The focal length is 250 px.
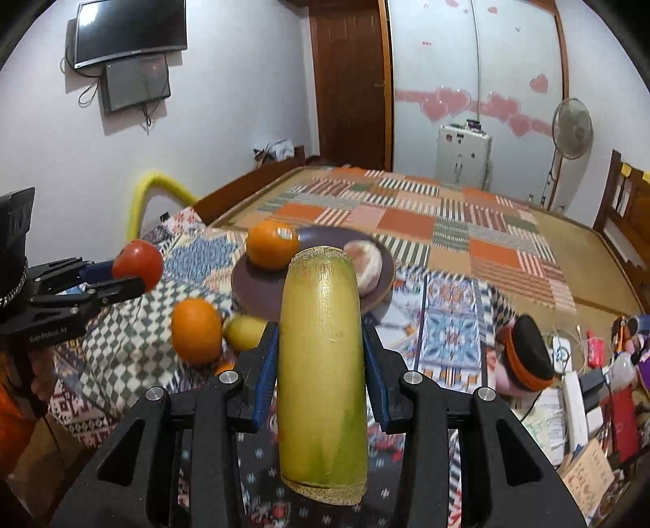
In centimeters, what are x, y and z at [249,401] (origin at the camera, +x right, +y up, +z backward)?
(-2.1, -4.1, -6.9)

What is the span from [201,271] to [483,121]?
2098 mm

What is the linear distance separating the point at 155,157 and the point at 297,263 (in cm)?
147.4

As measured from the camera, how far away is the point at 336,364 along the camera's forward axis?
0.089m

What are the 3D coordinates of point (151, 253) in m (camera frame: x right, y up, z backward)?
(-0.138, 0.014, -0.177)

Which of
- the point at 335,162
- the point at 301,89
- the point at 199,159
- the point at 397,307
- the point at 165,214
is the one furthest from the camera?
the point at 335,162

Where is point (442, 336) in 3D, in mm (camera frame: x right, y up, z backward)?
(127, -68, -227)

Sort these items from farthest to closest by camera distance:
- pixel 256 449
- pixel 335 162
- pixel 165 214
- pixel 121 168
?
pixel 335 162
pixel 165 214
pixel 121 168
pixel 256 449

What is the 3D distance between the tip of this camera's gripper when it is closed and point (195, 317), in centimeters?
12.0

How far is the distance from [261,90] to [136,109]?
46.93 inches

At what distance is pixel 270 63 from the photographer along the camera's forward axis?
5.481ft

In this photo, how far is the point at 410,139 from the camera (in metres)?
1.755

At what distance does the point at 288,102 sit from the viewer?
2096mm

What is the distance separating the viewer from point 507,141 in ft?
4.374

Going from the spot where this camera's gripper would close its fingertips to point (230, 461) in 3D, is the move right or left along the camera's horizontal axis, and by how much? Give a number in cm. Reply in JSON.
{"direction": "left", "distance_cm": 2.2}

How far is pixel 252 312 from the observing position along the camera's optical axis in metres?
0.241

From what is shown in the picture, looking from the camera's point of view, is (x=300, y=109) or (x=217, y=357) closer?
(x=217, y=357)

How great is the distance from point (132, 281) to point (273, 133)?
2283 mm

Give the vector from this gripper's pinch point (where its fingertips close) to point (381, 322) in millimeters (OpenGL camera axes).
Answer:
(66, -18, -124)

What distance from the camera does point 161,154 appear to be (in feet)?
3.698

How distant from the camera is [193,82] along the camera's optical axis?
3.653ft

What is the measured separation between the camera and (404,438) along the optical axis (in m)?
0.154

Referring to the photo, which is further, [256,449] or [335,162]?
[335,162]

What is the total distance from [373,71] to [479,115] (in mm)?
1203

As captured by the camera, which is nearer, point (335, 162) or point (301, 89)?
point (301, 89)

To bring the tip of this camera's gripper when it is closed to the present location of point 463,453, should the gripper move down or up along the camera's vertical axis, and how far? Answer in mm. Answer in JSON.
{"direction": "down", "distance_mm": 22}

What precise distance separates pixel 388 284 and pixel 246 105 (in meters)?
1.998
